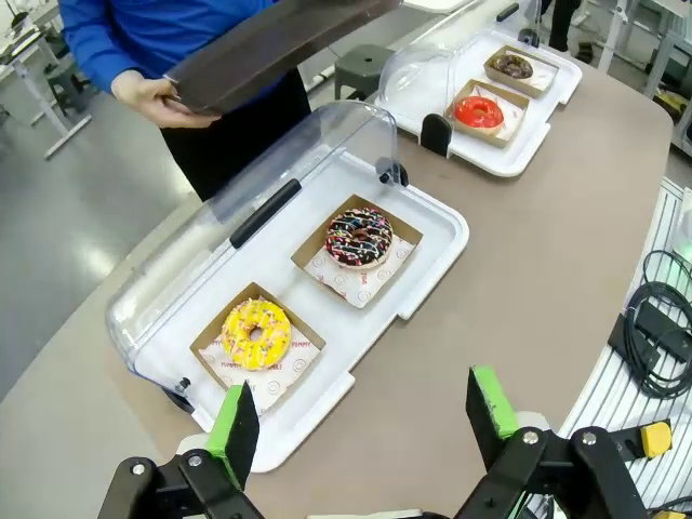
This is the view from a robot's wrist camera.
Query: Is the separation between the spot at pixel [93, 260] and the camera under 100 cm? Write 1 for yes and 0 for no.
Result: 0
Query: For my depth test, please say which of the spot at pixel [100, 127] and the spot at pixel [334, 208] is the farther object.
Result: The spot at pixel [100, 127].
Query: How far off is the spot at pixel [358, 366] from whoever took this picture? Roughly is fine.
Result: Roughly 49 cm.
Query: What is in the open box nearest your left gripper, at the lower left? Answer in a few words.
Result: A yellow frosted donut with sprinkles
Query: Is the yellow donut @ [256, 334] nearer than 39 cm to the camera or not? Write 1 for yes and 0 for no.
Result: 0
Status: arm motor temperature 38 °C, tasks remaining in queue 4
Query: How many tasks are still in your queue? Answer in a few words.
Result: 4 tasks
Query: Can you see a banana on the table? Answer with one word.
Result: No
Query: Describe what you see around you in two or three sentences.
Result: I see a curved tan table with two white trays that have clear lids, each holding two frosted donuts in small open cardboard boxes. A person in a blue top stands on the far side of the table holding a dark object. My two black grippers with green parts are at the bottom of the view, and there are black cables on the right.
